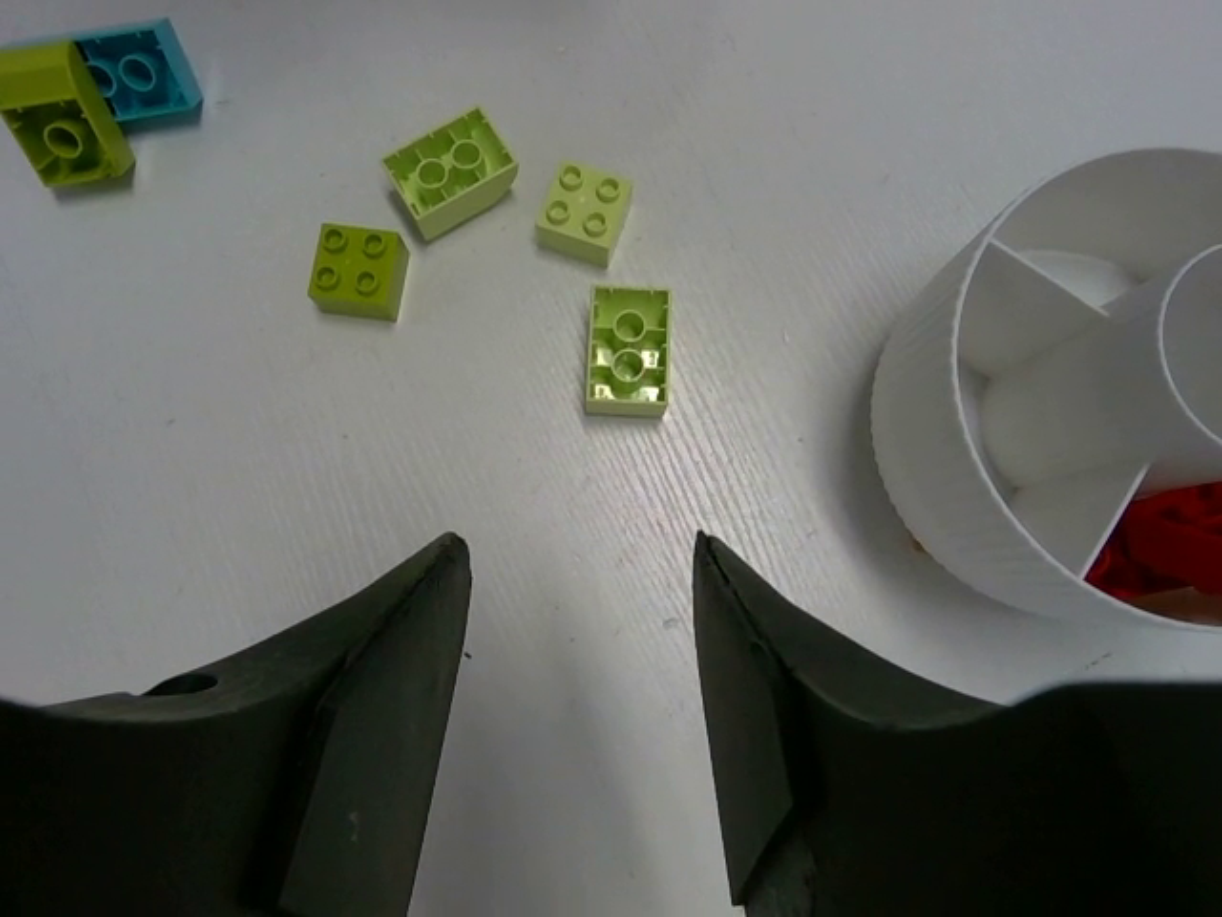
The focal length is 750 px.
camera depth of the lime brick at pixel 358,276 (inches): 11.5
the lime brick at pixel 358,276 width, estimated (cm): 3.4
